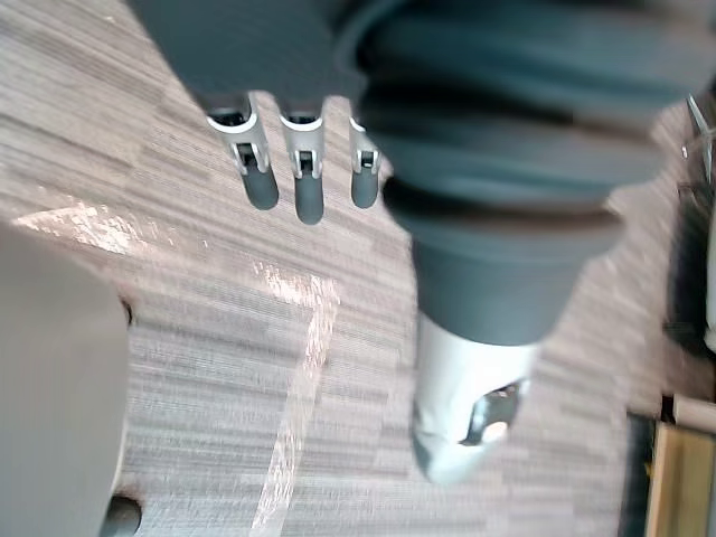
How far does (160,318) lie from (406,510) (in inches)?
25.05

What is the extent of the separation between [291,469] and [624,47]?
27.44 inches

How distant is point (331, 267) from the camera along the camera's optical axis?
0.652m

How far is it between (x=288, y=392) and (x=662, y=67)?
633 mm

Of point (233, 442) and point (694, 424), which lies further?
point (694, 424)

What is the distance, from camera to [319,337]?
63.6 centimetres

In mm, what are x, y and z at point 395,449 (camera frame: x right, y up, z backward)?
(60, -366, -725)

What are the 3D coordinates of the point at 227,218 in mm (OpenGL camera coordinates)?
(-227, 95, -554)

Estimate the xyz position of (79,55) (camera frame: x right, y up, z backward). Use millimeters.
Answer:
(-388, 299, -459)

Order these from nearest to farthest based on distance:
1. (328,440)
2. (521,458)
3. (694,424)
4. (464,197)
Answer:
(464,197)
(328,440)
(521,458)
(694,424)

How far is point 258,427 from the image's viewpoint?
0.577m

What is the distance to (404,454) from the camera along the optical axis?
73.6 centimetres

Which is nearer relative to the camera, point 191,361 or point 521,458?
point 191,361

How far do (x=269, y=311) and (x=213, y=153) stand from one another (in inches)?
10.62

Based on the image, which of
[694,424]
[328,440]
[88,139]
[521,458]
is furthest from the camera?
[694,424]

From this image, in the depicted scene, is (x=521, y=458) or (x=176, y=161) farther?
(x=521, y=458)

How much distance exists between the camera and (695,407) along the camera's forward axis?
1.272 m

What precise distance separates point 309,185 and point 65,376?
0.155m

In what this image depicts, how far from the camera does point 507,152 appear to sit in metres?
0.045

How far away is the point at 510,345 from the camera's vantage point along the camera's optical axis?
0.067 m

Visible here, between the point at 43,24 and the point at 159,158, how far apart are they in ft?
0.679

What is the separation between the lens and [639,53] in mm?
40

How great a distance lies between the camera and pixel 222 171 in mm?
551
